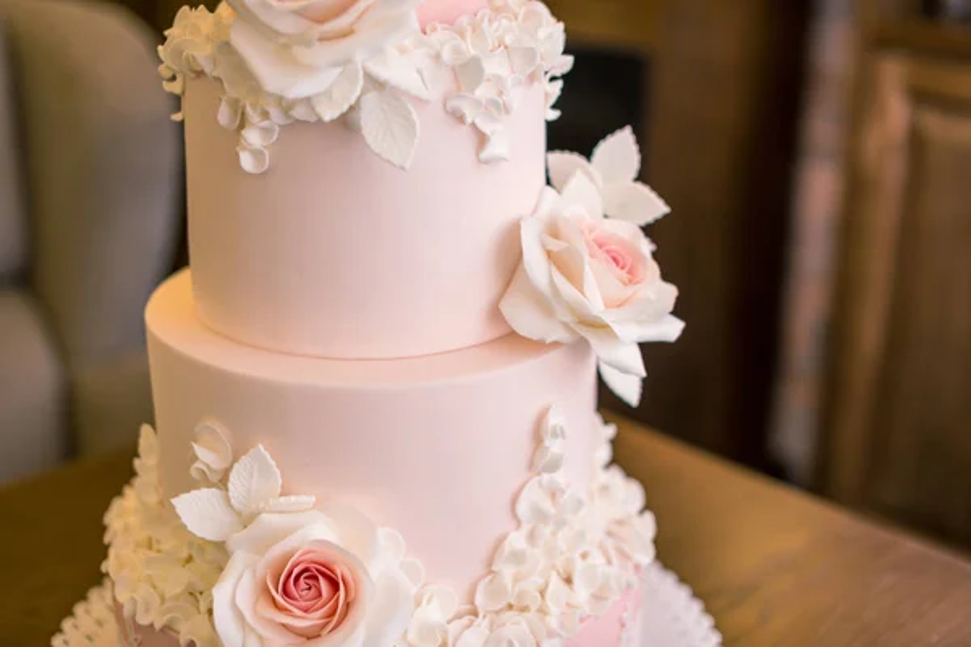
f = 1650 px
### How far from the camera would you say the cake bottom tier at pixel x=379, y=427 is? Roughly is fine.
0.71 m

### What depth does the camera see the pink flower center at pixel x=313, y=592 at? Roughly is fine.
0.70 m

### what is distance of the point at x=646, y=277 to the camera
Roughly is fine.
0.76 m

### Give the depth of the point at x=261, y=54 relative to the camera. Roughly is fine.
0.67 m

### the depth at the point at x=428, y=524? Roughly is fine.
0.73 m

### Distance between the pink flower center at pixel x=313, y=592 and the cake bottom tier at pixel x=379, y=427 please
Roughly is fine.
0.08 m

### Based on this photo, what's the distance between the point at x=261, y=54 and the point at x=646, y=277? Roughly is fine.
0.21 m

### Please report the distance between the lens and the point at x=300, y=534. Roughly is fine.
0.70 m

